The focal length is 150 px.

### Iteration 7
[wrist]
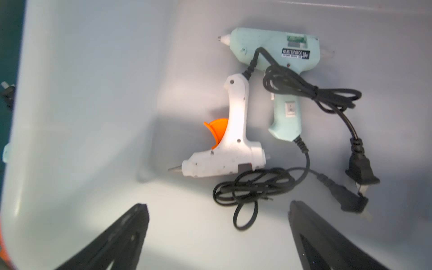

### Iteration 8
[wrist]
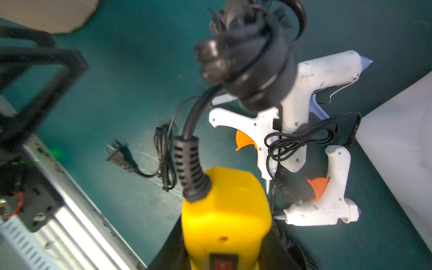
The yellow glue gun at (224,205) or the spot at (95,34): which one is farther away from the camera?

the spot at (95,34)

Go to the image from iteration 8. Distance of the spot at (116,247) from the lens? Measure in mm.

about 260 mm

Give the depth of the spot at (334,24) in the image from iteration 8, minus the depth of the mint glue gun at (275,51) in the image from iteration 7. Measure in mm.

88 mm

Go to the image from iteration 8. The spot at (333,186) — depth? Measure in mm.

about 226 mm

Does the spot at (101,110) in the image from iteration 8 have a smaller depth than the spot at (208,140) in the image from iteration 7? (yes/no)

no

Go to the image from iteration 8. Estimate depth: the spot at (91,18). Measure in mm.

about 263 mm

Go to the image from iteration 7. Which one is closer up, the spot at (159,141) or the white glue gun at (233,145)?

the white glue gun at (233,145)

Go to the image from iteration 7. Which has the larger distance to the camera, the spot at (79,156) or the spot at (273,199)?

the spot at (273,199)

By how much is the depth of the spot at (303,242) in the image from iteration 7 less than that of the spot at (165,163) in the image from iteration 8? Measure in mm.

156 mm

